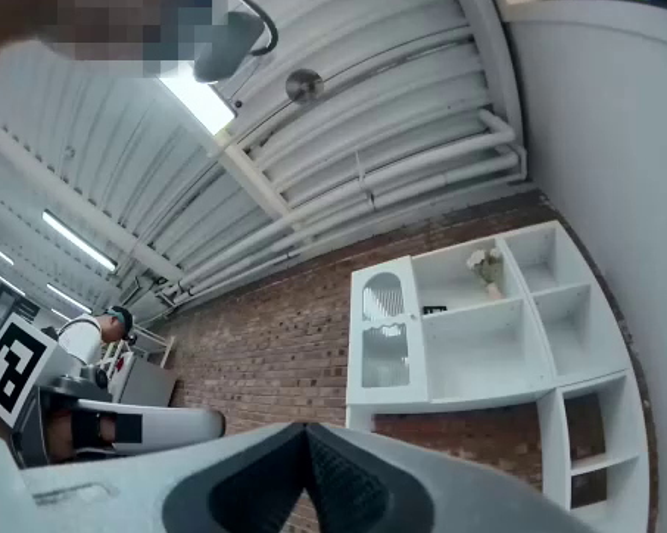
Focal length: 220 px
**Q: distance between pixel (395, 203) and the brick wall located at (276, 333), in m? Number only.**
1.36

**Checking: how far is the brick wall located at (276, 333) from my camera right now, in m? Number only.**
1.70

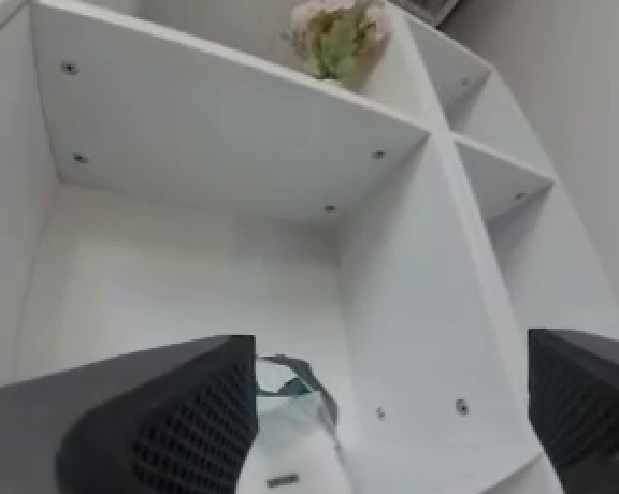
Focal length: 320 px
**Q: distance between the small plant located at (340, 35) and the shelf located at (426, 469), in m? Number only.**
0.53

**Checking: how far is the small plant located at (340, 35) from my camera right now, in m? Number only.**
0.40

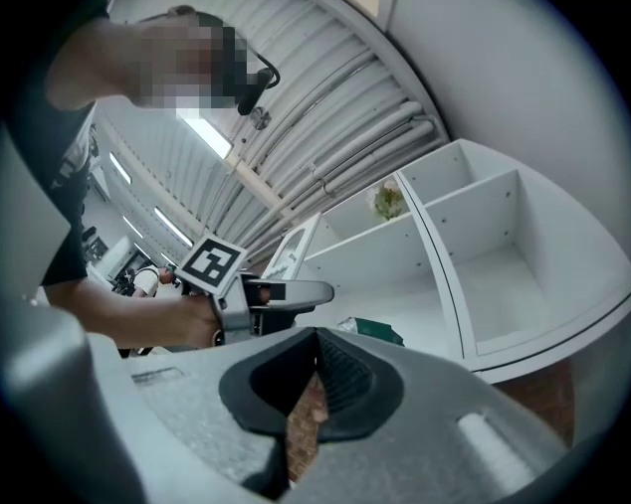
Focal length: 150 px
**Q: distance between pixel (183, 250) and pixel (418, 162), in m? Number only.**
5.44

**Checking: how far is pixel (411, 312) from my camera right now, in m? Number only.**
0.40

